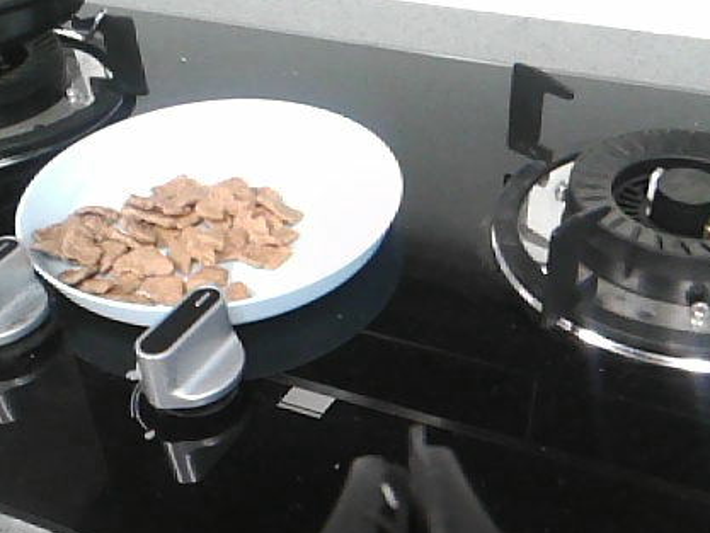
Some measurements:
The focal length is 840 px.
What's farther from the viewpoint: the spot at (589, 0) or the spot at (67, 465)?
spot at (589, 0)

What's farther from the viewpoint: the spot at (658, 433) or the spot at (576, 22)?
spot at (576, 22)

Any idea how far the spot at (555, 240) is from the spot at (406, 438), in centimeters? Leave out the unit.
9.7

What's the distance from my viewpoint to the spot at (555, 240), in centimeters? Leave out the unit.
32.7

